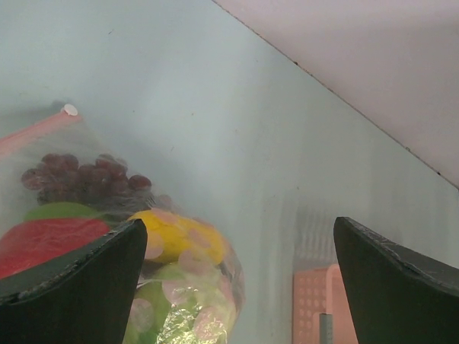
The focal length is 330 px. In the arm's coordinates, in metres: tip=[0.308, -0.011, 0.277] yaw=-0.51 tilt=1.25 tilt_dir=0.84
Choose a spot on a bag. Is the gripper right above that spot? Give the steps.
Bag: pixel (36, 194)
Going straight down, the gripper lands at: (108, 263)
Offset right in the picture ≈ -0.081 m
Offset up in the picture ≈ 0.054 m
Picture right, in the arm's axes = (cos(yaw), sin(yaw)) = (cos(-0.51), sin(-0.51)) = (0.873, -0.488)
Picture up, in the arm's axes = (-sin(yaw), cos(yaw)) = (0.488, 0.873)
Move = offset right × picture right + offset up × picture up = -0.081 × (0.873, -0.488) + 0.054 × (0.488, 0.873) = (-0.044, 0.087) m
New position = tip + move = (0.308, -0.011) + (-0.044, 0.087) = (0.264, 0.076) m
Length of the move = √((-0.044)² + 0.087²) = 0.097 m
Lined up (within 0.02 m)? 0.097 ≥ 0.02, so no
